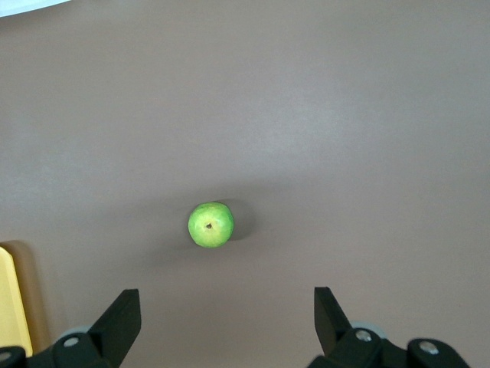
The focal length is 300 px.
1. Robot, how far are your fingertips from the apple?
32.9 cm
